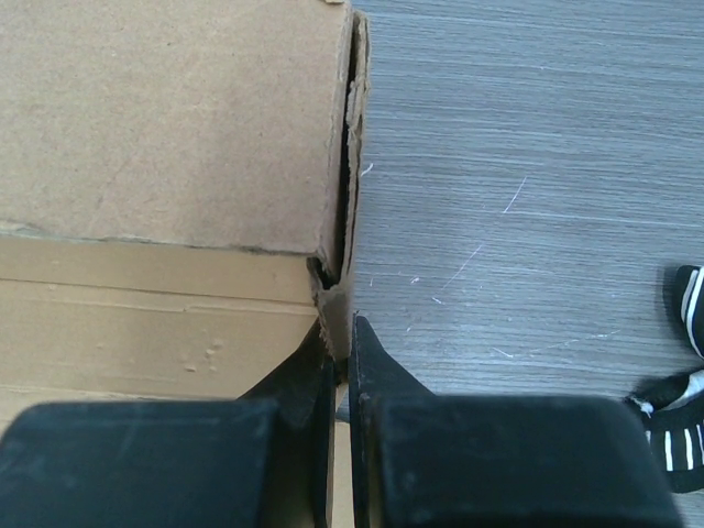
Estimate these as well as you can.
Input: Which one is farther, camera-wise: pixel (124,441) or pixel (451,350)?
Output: Pixel (451,350)
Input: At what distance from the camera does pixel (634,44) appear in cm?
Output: 27.9 centimeters
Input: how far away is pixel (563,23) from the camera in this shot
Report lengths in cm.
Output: 28.0 centimeters
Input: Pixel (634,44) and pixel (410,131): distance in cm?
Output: 16.1 centimeters
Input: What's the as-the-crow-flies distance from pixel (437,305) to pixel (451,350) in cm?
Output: 2.7 centimeters
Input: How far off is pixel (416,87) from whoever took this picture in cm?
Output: 27.0 centimeters
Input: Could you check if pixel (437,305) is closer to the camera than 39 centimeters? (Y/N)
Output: Y
